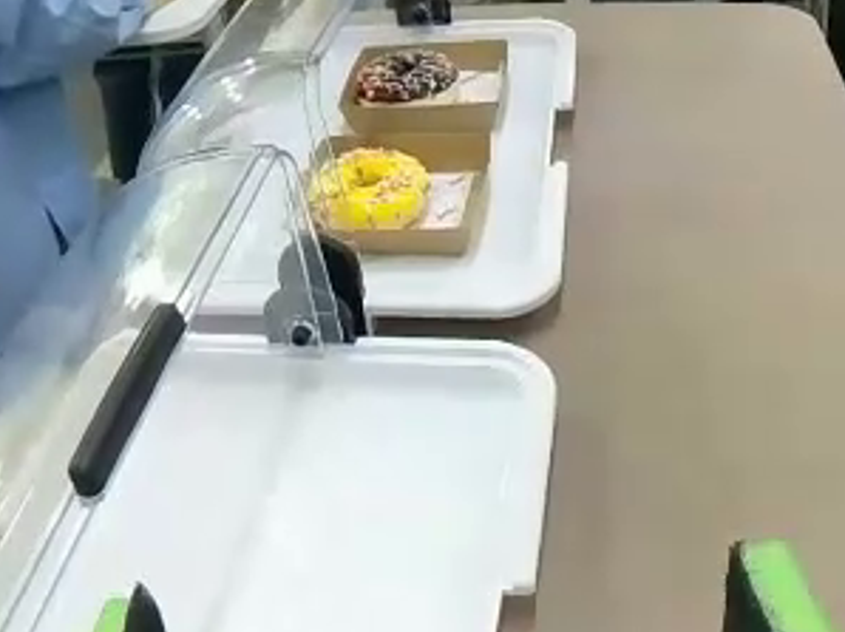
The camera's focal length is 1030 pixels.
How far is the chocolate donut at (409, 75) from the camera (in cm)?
92.9
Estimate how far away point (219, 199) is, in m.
0.493
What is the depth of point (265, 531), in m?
0.555
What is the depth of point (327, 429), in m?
0.606
